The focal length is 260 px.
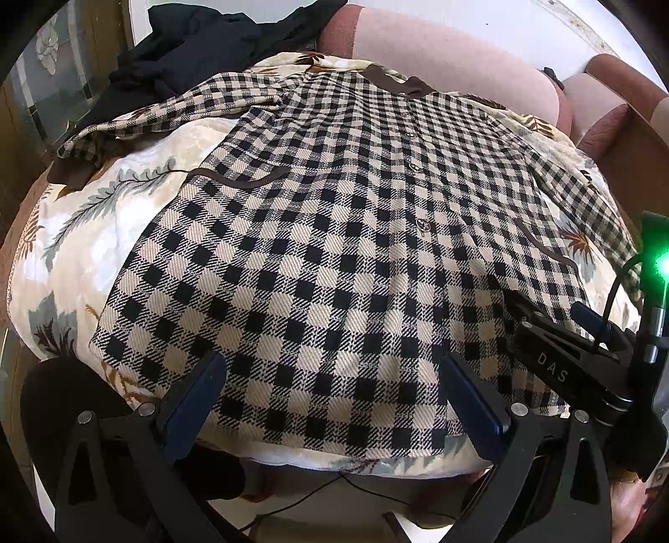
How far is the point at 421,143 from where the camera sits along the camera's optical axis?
0.937 feet

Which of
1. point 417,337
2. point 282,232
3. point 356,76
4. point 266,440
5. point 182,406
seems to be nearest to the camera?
point 182,406

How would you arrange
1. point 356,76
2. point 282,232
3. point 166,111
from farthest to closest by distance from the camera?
point 356,76, point 166,111, point 282,232

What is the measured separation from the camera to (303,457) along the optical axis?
14.1cm

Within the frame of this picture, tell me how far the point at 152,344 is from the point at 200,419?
0.078m

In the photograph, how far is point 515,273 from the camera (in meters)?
0.196

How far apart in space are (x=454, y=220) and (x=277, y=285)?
17.4cm

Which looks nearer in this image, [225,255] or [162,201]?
[225,255]

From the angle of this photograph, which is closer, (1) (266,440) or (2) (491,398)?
(2) (491,398)

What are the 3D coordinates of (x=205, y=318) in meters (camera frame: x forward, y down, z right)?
(0.148, 0.024, -0.080)

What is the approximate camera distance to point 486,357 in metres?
0.151

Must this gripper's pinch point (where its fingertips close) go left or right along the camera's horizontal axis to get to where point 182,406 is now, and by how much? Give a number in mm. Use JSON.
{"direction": "left", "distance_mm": 50}

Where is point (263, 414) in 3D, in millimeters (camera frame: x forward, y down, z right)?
(132, 78, -40)

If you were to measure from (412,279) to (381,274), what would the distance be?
0.91 inches

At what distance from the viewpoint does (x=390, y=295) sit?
167 mm

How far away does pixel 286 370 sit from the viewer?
0.477 ft

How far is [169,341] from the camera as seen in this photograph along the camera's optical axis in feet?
0.432

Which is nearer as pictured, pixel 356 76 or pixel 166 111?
pixel 166 111

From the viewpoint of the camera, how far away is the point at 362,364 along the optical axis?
145 mm

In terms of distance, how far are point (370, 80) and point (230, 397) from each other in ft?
1.810

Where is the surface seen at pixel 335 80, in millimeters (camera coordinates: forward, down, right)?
(383, -381, 5)

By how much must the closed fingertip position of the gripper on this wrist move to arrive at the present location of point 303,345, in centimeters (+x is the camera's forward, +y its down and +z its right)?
(2.4, 0.5, -1.8)

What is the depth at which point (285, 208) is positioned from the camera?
200mm

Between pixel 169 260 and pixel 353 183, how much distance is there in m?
0.161

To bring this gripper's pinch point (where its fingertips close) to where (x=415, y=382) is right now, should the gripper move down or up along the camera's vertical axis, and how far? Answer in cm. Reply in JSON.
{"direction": "down", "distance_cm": 2.6}

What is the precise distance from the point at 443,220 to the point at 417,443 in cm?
19.2

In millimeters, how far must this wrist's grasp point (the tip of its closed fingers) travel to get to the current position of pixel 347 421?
48
